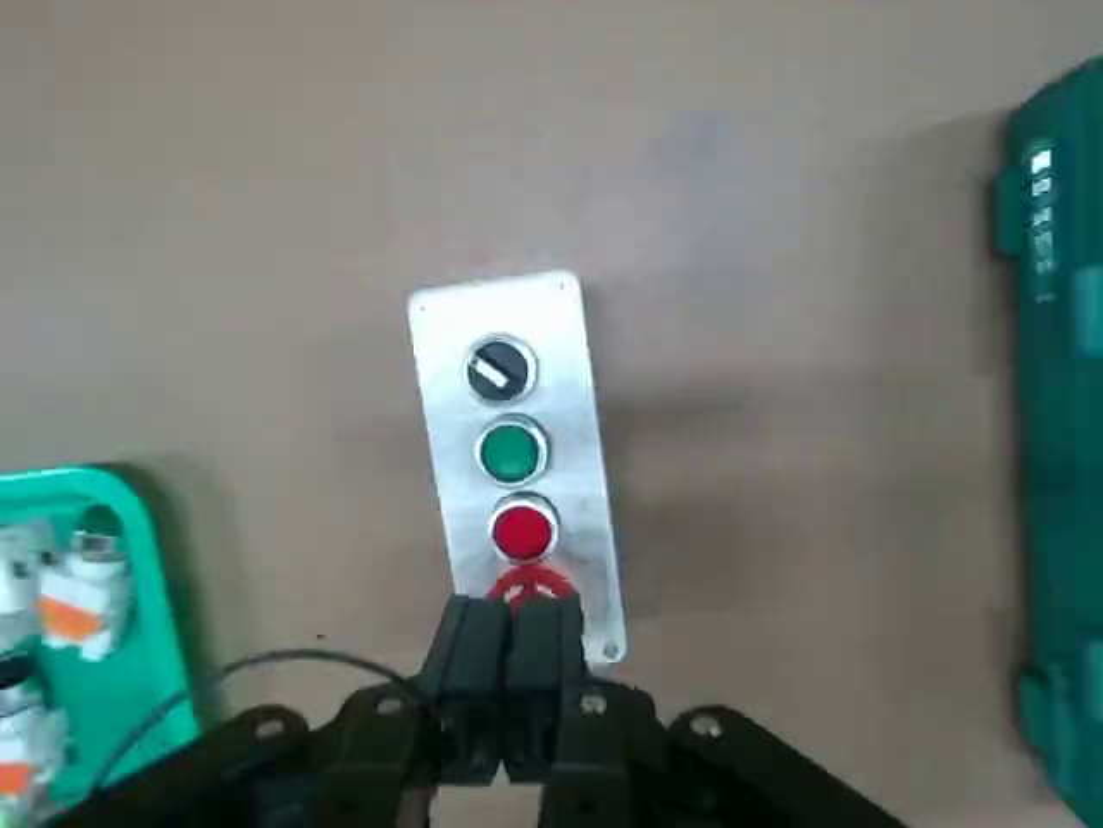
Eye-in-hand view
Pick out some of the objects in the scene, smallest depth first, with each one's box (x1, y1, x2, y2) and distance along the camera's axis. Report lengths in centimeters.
- silver control panel: [408, 271, 626, 664], 25.3 cm
- green plastic tray: [996, 59, 1103, 828], 27.2 cm
- white orange plastic part: [38, 552, 133, 661], 35.0 cm
- green plastic tray: [0, 467, 198, 806], 39.1 cm

